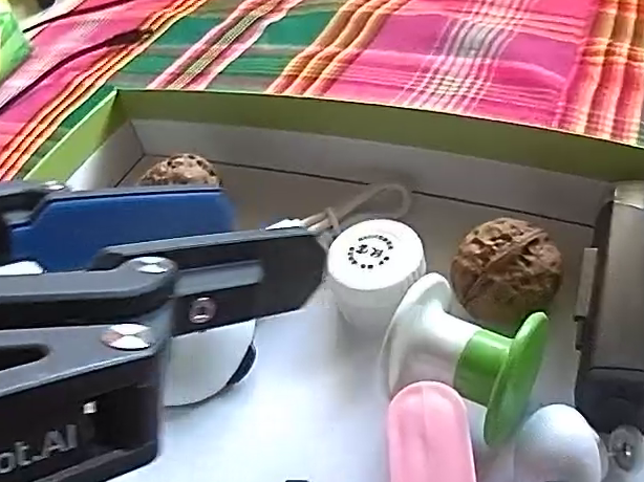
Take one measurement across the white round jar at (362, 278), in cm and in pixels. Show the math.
Physical size ~ 3.0 cm
Opposite edges: (339, 312), (402, 223)
Apparent size = sqrt((402 - 339)**2 + (312 - 223)**2) = 109 px
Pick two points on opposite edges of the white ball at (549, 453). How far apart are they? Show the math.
Physical size ~ 2.1 cm
Opposite edges: (512, 448), (607, 463)
Apparent size = sqrt((607 - 512)**2 + (463 - 448)**2) = 96 px
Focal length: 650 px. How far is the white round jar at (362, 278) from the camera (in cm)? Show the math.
Distance = focal length * physical size / apparent size = 650 * 3.0 / 109 = 17.9 cm
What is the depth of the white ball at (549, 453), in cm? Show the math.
Distance = focal length * physical size / apparent size = 650 * 2.1 / 96 = 14.2 cm
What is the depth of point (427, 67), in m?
0.27
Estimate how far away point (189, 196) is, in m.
0.15
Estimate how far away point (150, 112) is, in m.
0.23
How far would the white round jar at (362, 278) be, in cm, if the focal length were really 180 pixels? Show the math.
Distance = focal length * physical size / apparent size = 180 * 3.0 / 109 = 5.0 cm
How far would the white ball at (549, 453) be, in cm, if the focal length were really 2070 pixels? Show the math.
Distance = focal length * physical size / apparent size = 2070 * 2.1 / 96 = 45.3 cm
